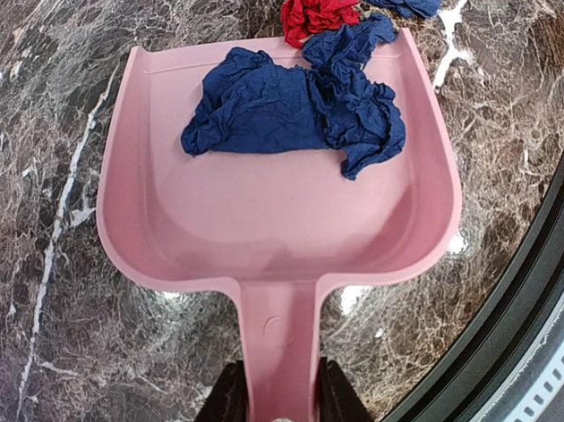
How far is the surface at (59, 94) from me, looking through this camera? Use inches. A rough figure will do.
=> 6
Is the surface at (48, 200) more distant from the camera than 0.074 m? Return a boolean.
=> true
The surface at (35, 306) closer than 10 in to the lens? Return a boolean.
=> true
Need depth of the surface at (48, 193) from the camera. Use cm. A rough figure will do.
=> 14
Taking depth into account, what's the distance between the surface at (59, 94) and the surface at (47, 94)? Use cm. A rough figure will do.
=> 1
